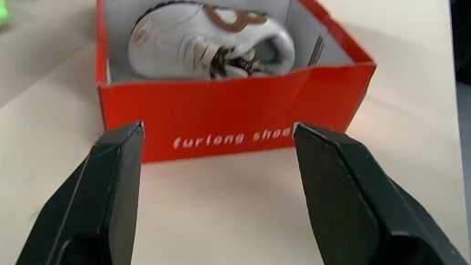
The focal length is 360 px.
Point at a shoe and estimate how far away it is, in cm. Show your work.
Location: (183, 39)
Opposite edges: (130, 40), (292, 40)
Span in pixels = 292 − 130 = 162 px
True span ≈ 14.4 cm
Depth = focal length × true span / span in pixels = 360 × 14.4 / 162 = 32.0 cm
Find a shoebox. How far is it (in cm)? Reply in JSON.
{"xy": [247, 123], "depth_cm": 25.7}
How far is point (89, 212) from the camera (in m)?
0.063
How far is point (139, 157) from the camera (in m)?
0.098
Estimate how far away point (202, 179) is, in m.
0.265
